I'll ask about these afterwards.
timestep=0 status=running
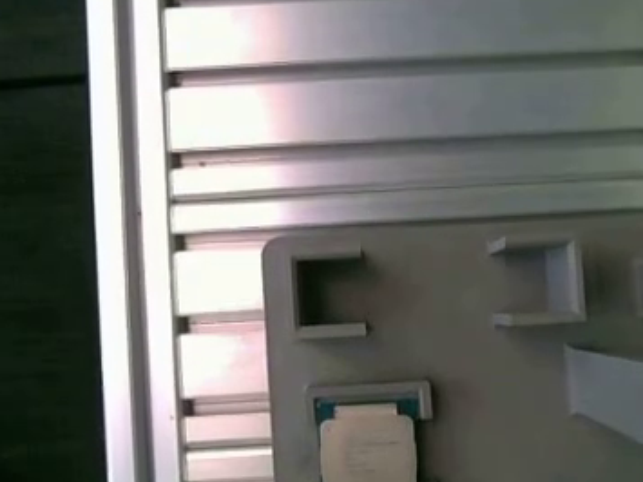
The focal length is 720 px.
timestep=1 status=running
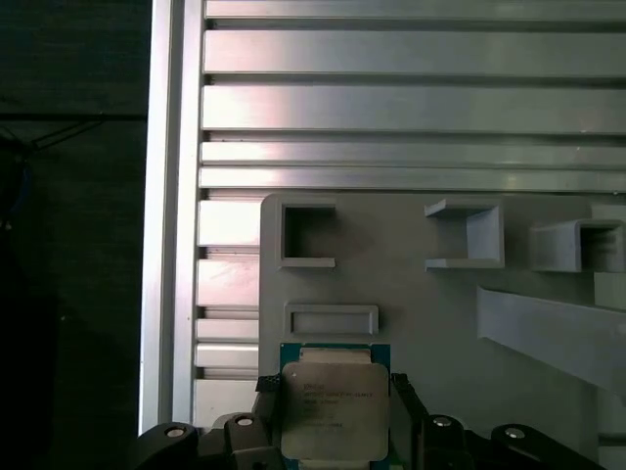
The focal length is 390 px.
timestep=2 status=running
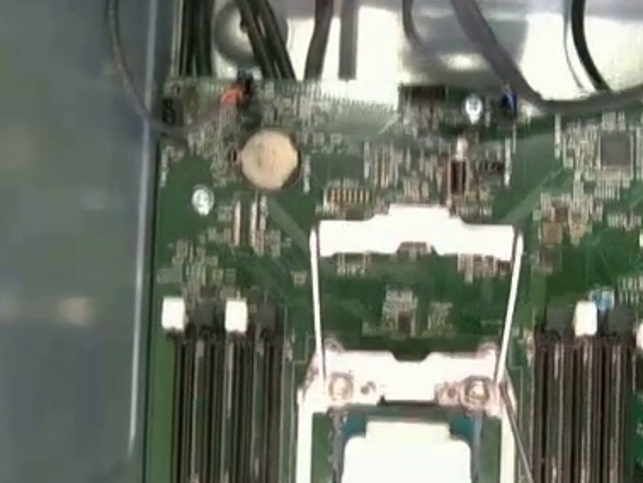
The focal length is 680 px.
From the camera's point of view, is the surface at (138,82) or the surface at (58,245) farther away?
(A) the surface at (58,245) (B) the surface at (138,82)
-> (B)
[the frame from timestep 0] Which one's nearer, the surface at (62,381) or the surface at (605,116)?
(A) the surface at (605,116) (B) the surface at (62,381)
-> (A)
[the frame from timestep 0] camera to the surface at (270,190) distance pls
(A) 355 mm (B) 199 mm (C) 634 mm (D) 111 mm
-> (A)
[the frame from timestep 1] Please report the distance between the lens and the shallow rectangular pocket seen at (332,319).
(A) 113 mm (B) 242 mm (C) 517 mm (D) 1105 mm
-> (B)
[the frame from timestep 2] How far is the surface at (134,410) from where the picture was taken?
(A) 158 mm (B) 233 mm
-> (B)
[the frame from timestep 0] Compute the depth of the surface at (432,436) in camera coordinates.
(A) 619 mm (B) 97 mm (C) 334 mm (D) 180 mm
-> (C)
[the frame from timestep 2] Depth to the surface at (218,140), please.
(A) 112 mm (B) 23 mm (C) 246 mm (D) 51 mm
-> (C)
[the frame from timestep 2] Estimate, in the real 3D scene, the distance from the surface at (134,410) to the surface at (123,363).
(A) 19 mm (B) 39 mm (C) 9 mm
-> (A)
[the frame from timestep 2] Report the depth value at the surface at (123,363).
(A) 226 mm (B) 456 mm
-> (A)
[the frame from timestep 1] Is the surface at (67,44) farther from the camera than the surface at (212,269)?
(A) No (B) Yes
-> (B)
